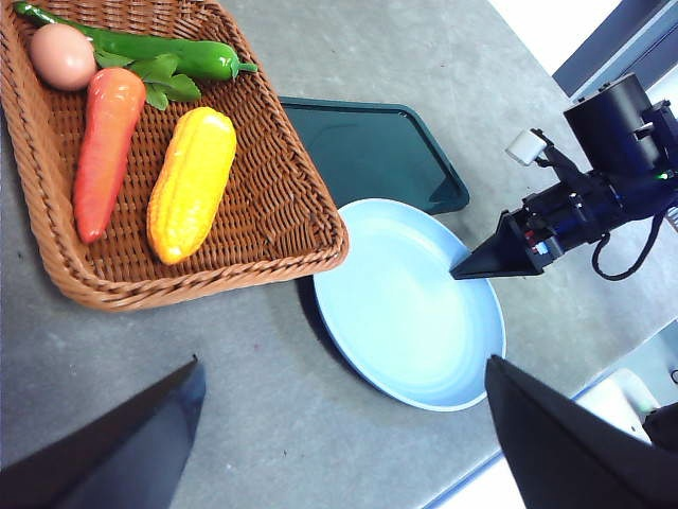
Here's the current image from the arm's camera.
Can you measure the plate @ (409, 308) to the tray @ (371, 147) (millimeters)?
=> My estimate is 206 millimeters.
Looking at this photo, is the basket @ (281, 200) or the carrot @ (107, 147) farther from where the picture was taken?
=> The basket, it's more distant.
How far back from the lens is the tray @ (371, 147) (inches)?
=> It's roughly 21.7 inches from the lens.
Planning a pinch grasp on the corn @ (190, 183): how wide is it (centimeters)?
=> Maybe 4.4 centimeters.
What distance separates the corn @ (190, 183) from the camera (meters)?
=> Estimated at 0.326 meters.
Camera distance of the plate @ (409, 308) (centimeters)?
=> About 44.2 centimeters.
